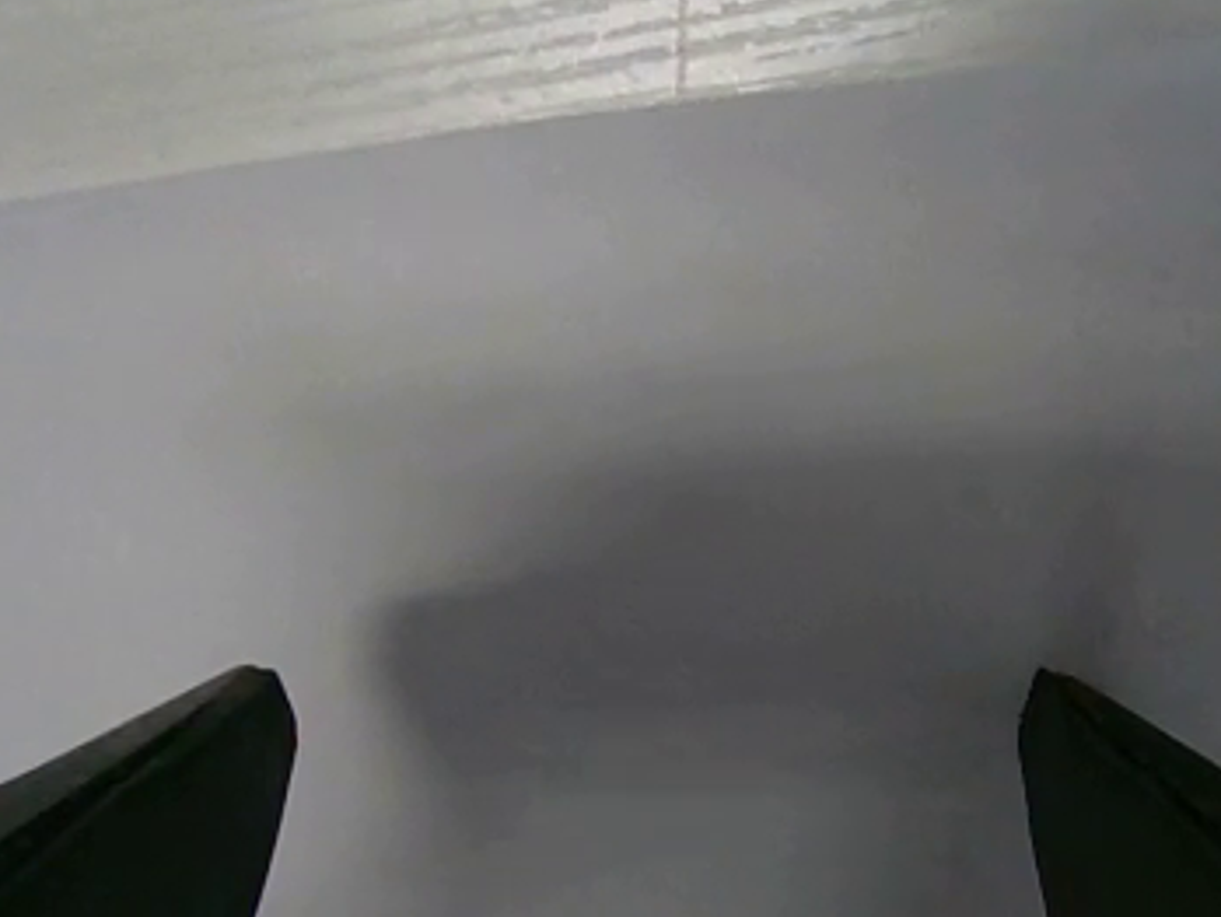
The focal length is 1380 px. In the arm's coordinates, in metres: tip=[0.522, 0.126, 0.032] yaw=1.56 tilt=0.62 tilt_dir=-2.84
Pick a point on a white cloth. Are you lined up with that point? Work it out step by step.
White cloth: at (659, 477)
Where the gripper would land if it went straight down: (684, 658)
Error right in the picture ≈ -0.002 m
Error up in the picture ≈ 0.022 m
Picture right, in the arm's axes = (cos(yaw), sin(yaw)) = (cos(1.56), sin(1.56)) = (0.011, 1.000)
Picture up, in the arm's axes = (-sin(yaw), cos(yaw)) = (-1.000, 0.011)
Move = error right × picture right + error up × picture up = -0.002 × (0.011, 1.000) + 0.022 × (-1.000, 0.011) = (-0.022, -0.002) m
Goal = tip + move = (0.522, 0.126) + (-0.022, -0.002) = (0.500, 0.124) m
Distance to move = √((-0.022)² + (-0.002)²) = 0.022 m
Lined up (within 0.02 m)? 0.022 ≥ 0.02, so no
